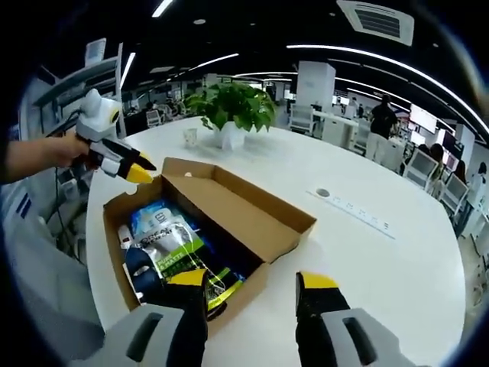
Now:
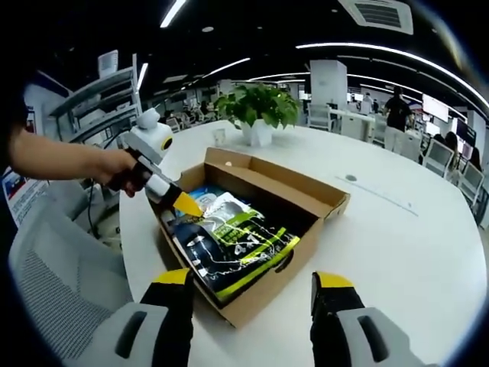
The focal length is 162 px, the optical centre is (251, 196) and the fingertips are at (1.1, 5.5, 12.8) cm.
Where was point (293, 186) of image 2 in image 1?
[255, 205]
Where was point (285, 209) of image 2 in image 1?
[232, 243]
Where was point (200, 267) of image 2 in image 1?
[143, 300]
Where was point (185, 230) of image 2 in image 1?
[133, 256]
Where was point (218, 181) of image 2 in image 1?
[175, 196]
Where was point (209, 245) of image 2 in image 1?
[153, 277]
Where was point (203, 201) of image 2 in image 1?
[158, 218]
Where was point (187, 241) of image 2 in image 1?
[134, 269]
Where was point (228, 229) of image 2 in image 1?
[172, 262]
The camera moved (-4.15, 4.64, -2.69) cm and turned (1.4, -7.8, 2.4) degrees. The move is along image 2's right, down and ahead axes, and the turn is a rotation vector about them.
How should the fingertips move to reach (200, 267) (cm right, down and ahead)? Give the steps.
In image 1: (143, 300)
Lens distortion: too large to triangulate
Depth ~ 16.3 cm
Right of the camera ~ -5.7 cm
Down from the camera ~ 7.9 cm
From the fingertips = (right, down, depth) - fingertips = (-5.7, 7.9, 16.3) - (1.1, 5.5, 12.8) = (-6.8, 2.4, 3.5) cm
Between the fingers? no
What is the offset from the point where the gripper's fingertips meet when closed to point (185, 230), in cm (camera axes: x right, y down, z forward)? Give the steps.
In image 1: (133, 256)
Lens distortion: too large to triangulate
Depth ~ 21.3 cm
Right of the camera ~ -9.4 cm
Down from the camera ~ 4.8 cm
From the fingertips = (right, down, depth) - fingertips = (-9.4, 4.8, 21.3) - (1.1, 5.5, 12.8) = (-10.5, -0.7, 8.5) cm
Between the fingers? no
